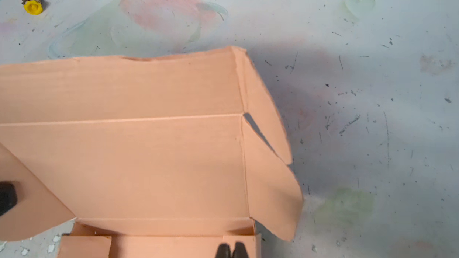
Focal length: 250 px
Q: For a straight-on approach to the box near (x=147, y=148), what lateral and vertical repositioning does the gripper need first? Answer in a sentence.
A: The move is 0.042 metres left and 0.011 metres up.
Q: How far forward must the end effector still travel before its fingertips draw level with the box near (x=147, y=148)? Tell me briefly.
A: Around 0.051 metres to go.
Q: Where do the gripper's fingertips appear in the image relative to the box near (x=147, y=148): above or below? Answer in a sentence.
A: In the image, the gripper's fingertips are below the box near (x=147, y=148).
